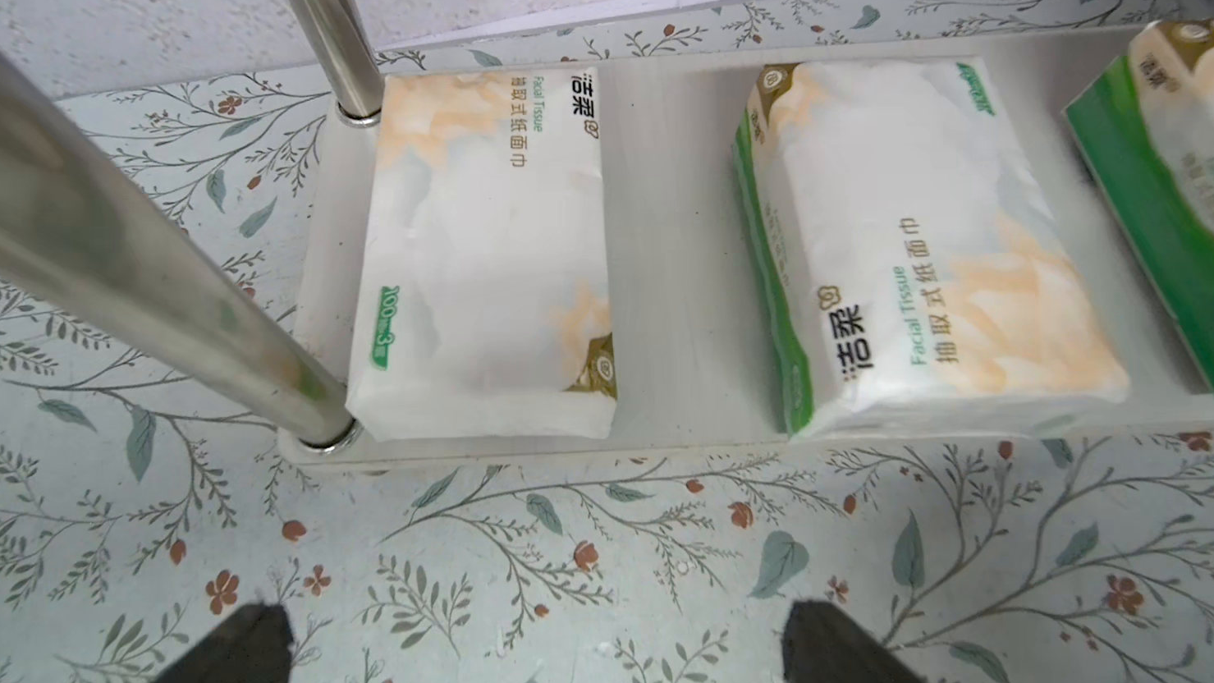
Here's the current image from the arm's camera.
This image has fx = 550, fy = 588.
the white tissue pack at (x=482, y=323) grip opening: 8.0 cm
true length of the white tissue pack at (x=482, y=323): 13.2 cm
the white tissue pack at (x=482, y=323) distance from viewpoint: 16.9 cm
